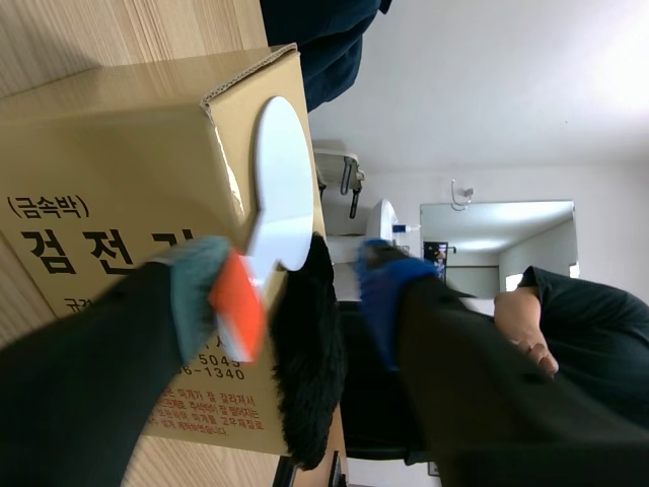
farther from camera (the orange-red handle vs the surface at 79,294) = the surface at 79,294
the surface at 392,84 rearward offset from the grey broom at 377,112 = not visible
